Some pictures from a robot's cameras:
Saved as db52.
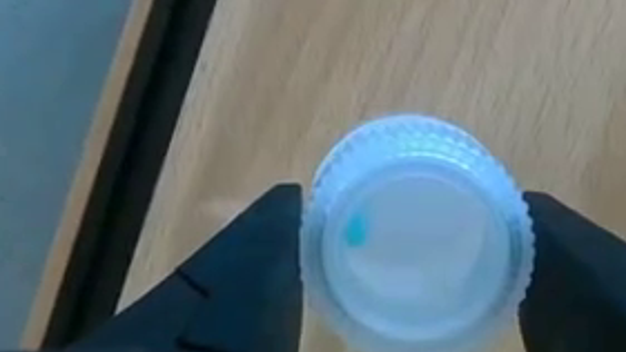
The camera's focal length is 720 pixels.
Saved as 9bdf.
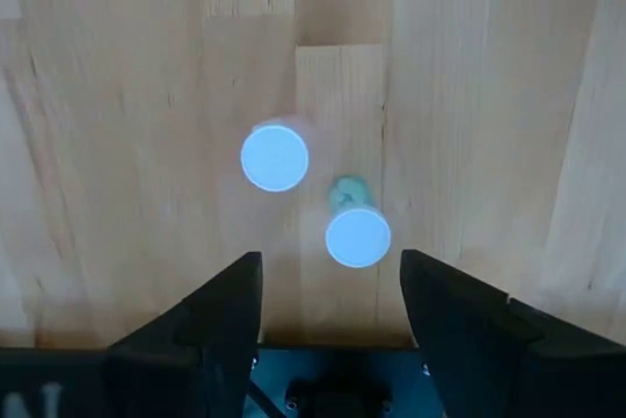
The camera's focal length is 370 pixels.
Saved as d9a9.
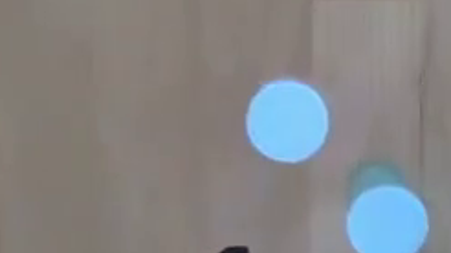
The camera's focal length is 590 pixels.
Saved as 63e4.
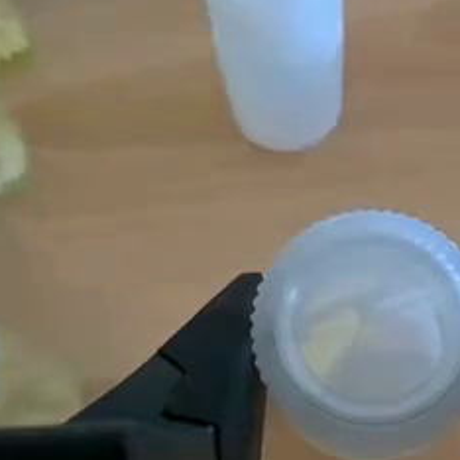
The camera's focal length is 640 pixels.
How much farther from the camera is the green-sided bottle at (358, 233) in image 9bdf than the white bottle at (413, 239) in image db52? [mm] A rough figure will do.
53
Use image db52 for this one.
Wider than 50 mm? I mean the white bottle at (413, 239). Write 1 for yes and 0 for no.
0
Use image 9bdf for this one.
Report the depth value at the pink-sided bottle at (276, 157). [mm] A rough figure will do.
143
